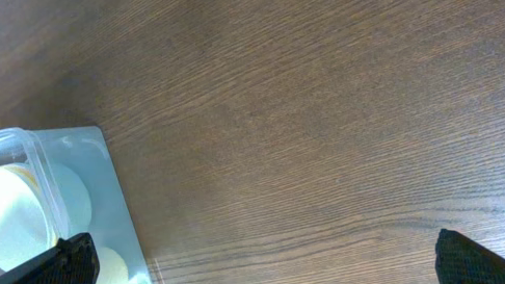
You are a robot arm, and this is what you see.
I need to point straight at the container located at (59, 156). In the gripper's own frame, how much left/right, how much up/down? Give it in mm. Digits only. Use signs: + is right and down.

[-193, 88]

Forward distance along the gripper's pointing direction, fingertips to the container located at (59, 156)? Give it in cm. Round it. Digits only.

21

